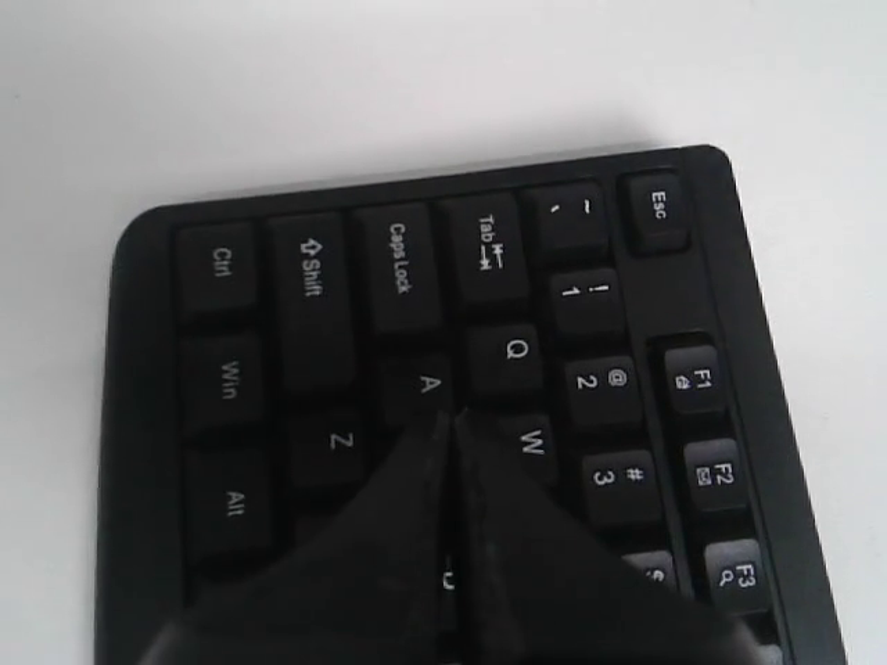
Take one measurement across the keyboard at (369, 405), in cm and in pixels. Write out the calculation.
Real size ≈ 14.0 cm
Opposite edges: (104, 405), (785, 405)
Size in the image = 785 - 104 = 681 px
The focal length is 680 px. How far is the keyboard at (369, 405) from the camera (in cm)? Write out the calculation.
Depth = focal length × real size / size in the image = 680 × 14.0 / 681 = 14.0 cm
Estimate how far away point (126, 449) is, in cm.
13.9
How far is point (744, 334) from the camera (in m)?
0.14
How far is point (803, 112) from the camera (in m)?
0.18
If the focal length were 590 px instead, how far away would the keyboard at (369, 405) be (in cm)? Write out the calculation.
Depth = focal length × real size / size in the image = 590 × 14.0 / 681 = 12.1 cm
